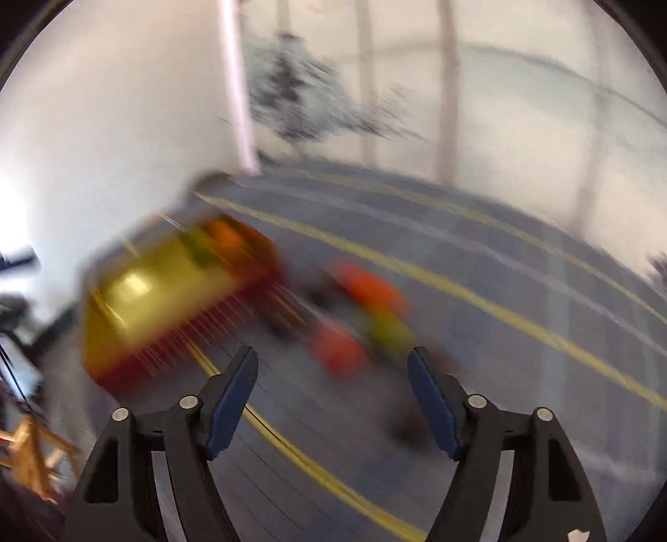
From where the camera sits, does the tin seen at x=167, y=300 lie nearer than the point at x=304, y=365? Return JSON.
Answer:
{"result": false}
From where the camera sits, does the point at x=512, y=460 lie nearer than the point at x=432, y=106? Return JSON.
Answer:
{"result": true}
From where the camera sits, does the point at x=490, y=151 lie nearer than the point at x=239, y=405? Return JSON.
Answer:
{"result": false}
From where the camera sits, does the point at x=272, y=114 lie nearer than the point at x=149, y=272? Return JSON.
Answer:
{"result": false}
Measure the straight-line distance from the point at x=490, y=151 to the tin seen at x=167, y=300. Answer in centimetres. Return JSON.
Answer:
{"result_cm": 90.5}
